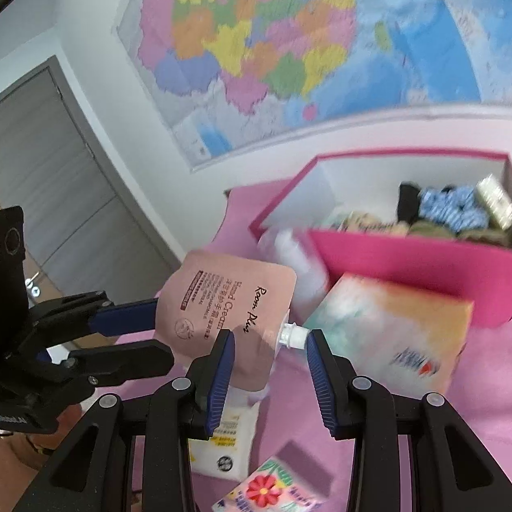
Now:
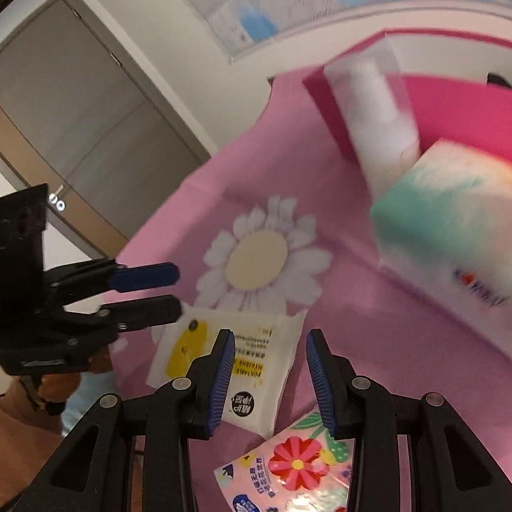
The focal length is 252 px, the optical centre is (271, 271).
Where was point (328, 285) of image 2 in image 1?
[273, 384]
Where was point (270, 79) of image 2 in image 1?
[227, 192]
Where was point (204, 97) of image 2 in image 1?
[168, 199]
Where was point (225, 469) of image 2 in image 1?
[219, 503]
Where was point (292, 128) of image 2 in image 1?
[245, 248]
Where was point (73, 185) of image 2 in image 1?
[48, 273]
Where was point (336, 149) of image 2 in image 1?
hidden
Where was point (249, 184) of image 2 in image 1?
hidden
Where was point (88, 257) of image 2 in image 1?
[62, 346]
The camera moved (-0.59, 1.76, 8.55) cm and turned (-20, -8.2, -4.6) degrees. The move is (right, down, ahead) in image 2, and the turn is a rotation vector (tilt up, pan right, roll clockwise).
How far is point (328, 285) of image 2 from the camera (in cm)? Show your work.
Match in image 1: (273, 384)
Lens distortion: too large to triangulate
Depth ≈ 16.4 cm
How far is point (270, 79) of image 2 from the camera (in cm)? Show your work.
Match in image 1: (227, 192)
Lens distortion: too large to triangulate
Depth ≈ 46.1 cm
